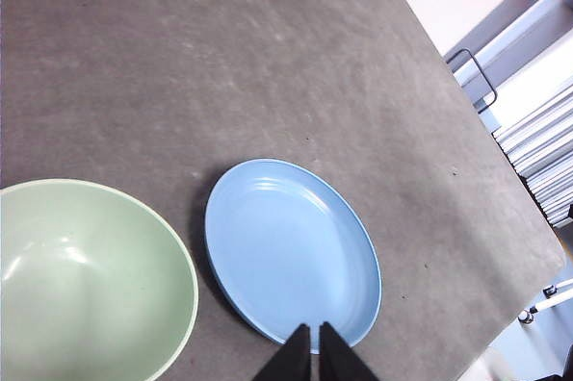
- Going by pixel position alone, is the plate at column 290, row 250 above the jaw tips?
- yes
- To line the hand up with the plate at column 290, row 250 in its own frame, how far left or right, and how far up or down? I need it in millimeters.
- left 26 mm, down 96 mm
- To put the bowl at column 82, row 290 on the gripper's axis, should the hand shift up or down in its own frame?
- down
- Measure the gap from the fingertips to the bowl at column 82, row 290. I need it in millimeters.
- ~234 mm
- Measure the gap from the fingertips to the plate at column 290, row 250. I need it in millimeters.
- ~304 mm
